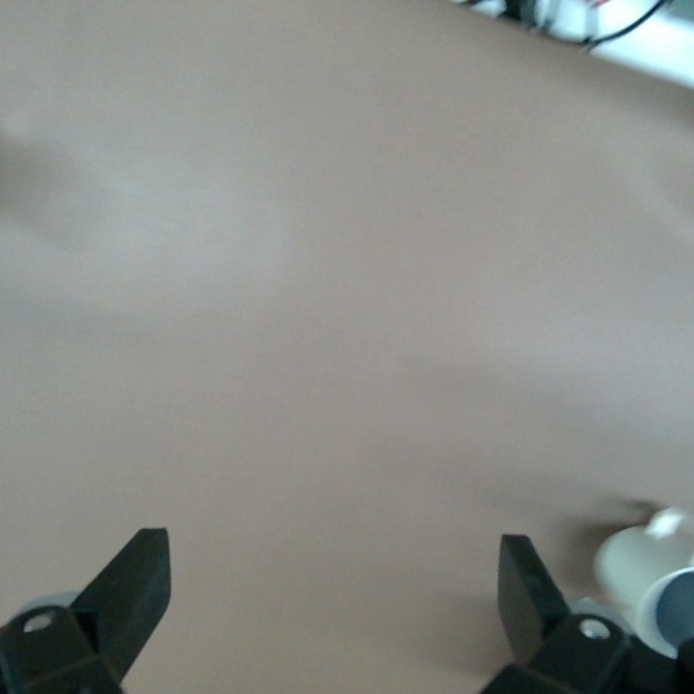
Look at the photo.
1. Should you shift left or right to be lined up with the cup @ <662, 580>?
right
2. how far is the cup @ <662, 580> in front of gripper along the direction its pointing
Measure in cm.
29.9
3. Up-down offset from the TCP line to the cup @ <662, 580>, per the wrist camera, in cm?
15.9 down
